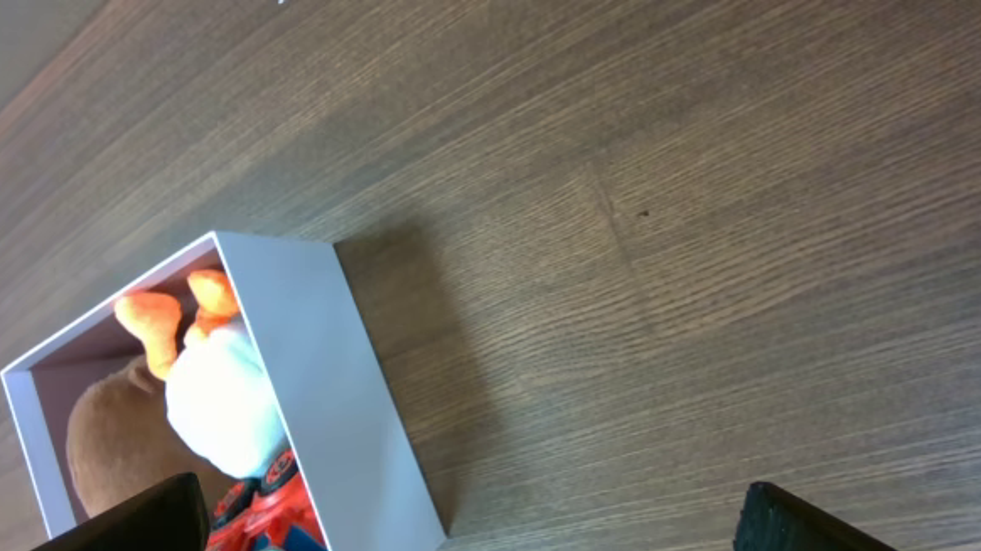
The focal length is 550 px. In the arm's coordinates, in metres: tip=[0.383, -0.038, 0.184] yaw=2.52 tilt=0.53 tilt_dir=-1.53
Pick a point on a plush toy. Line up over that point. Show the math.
Plush toy: at (219, 395)
Spot straight below the gripper: (615, 362)
Offset right in the image ≈ -0.192 m
Offset up in the image ≈ -0.018 m
Image right, in the arm's axes = (cos(yaw), sin(yaw)) = (cos(2.52), sin(2.52)) = (-0.813, 0.582)
Image up, in the arm's axes = (-sin(yaw), cos(yaw)) = (-0.582, -0.813)
Move = offset right × image right + offset up × image up = -0.192 × (-0.813, 0.582) + (-0.018) × (-0.582, -0.813) = (0.167, -0.097) m
Goal = tip + move = (0.383, -0.038) + (0.167, -0.097) = (0.550, -0.135) m
Distance to move = √(0.167² + (-0.097)²) = 0.193 m
Lined up already (within 0.02 m)? 0.193 ≥ 0.02, so no
